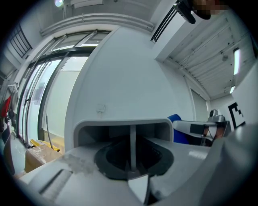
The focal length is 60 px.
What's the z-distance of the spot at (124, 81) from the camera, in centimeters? Roughly 71.5 cm from the viewpoint.
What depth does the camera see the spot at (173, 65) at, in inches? About 43.7 in.
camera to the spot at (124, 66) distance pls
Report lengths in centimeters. 77.0 cm.
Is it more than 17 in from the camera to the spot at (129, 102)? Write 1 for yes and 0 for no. 1
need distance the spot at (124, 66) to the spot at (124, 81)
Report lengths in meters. Close to 0.246 m.
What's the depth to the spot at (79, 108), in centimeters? 50.4 cm, roughly.
